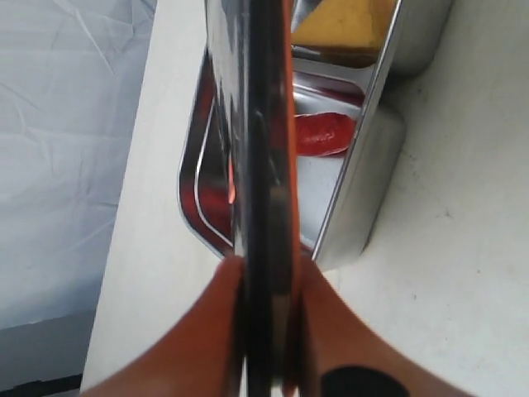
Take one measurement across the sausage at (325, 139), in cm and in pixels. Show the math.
Real size ≈ 2.7 cm
Edge pixels: (325, 113), (326, 155)
Size in the image = √((326 - 325)² + (155 - 113)²) = 42 px
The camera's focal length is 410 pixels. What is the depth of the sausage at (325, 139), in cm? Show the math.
Depth = focal length × real size / size in the image = 410 × 2.7 / 42 = 26.4 cm
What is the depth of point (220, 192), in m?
0.32
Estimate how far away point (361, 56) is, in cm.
22.2
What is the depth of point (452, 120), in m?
0.22
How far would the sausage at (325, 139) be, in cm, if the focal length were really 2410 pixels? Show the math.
Depth = focal length × real size / size in the image = 2410 × 2.7 / 42 = 154.9 cm
